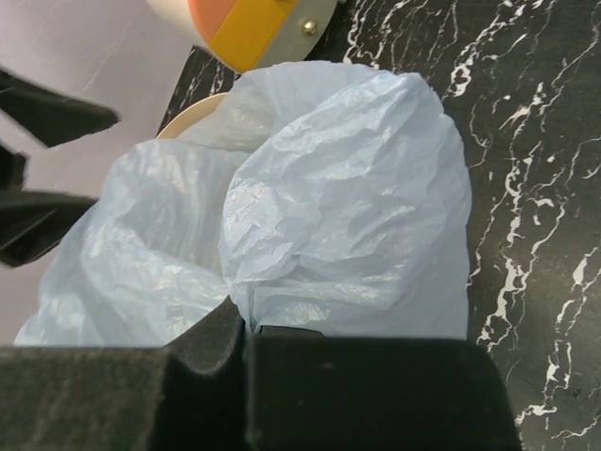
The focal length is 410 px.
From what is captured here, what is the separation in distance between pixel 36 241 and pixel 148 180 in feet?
0.37

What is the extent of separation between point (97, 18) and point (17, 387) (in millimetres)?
880

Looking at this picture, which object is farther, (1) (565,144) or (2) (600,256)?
(1) (565,144)

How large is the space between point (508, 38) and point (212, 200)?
0.45 m

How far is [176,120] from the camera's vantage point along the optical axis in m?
0.41

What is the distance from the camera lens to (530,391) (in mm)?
408

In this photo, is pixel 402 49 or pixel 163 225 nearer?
pixel 163 225

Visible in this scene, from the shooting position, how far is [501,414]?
0.101 ft

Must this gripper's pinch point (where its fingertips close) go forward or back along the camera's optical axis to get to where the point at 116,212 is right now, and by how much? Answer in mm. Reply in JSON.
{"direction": "forward", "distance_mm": 86}

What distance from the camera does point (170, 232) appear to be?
231mm

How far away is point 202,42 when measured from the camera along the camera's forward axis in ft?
1.73

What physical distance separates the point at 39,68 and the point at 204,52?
29.9 centimetres

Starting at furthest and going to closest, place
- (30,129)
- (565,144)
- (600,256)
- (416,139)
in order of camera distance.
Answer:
(565,144) > (600,256) > (30,129) > (416,139)

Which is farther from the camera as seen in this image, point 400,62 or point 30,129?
point 400,62

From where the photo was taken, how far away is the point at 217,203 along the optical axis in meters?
0.23

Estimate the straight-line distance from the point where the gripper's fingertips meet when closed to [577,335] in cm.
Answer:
38.5

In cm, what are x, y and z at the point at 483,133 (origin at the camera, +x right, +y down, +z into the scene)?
(21.4, -10.8, 48.8)

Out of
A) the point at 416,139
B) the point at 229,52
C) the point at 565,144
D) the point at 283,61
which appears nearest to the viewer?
the point at 416,139

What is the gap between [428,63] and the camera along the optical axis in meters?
0.55

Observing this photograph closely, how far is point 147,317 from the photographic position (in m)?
0.20

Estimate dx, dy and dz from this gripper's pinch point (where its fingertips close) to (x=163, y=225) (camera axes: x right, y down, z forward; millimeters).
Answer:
(-64, -19, 83)

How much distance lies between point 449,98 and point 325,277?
1.541 feet

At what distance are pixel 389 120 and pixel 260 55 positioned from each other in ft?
1.62

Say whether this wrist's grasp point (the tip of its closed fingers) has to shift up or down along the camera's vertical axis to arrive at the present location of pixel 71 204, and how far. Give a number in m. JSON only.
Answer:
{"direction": "up", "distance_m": 0.033}

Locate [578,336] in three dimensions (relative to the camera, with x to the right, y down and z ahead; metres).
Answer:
(0.266, 0.107, 0.398)

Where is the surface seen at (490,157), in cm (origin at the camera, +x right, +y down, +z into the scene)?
(21.8, -7.8, 47.8)

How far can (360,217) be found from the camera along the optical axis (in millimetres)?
126
